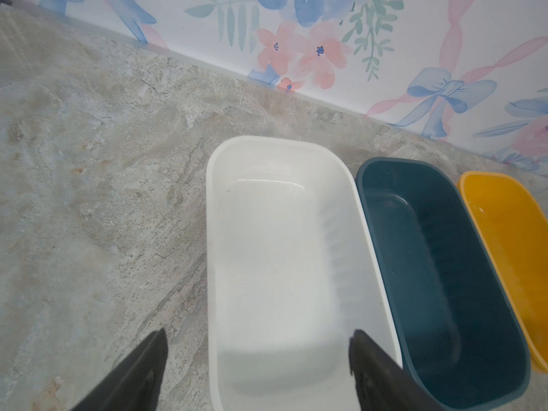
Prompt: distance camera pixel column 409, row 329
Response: 28.9 cm

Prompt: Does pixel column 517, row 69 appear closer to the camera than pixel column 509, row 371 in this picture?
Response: nope

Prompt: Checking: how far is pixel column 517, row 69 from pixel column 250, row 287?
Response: 51.5 cm

